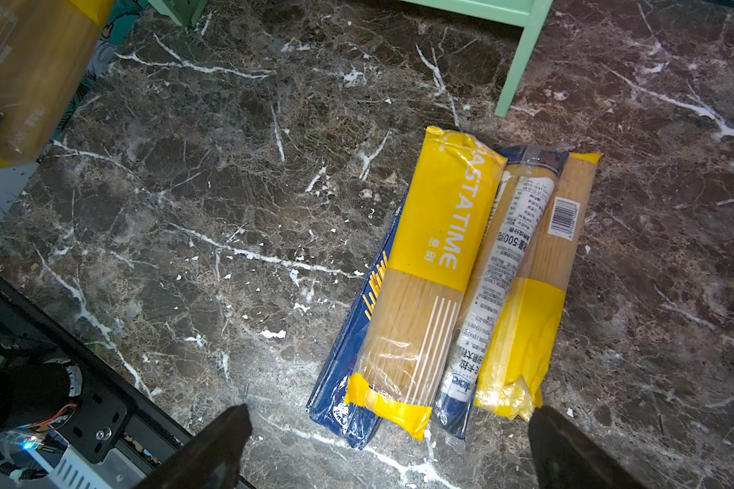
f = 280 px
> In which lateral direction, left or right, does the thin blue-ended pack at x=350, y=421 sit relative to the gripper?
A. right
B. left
B
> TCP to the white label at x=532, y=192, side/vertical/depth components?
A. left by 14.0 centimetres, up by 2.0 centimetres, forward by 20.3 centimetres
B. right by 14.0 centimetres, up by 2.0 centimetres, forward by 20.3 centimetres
B
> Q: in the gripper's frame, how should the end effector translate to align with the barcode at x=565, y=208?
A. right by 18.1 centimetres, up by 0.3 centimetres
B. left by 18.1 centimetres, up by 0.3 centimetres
A
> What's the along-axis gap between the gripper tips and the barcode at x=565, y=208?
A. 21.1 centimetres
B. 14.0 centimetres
A
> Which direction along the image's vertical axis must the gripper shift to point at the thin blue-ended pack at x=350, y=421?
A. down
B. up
A
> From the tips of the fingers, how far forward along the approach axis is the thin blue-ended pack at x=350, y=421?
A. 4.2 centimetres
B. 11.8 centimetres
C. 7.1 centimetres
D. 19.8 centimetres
B
